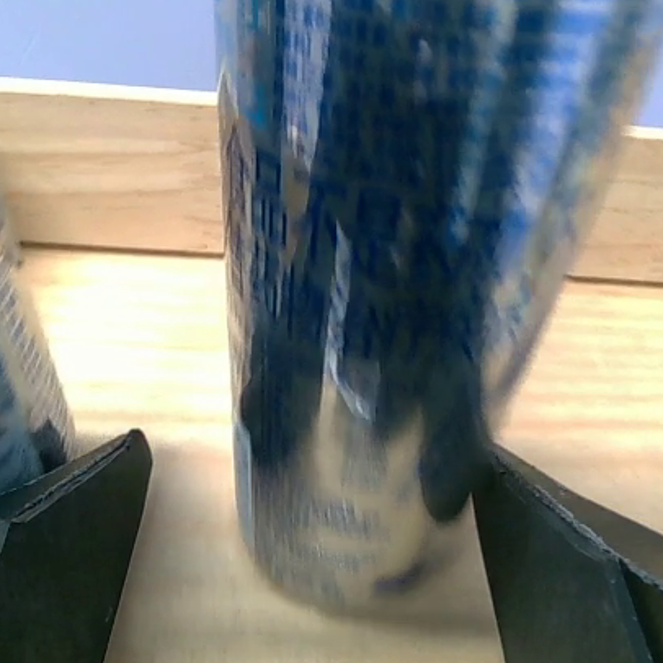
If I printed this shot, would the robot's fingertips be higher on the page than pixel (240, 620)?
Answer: yes
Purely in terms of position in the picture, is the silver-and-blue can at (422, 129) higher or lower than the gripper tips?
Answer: higher
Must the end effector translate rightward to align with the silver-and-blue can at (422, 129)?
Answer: yes
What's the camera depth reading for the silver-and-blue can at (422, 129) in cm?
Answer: 6.6
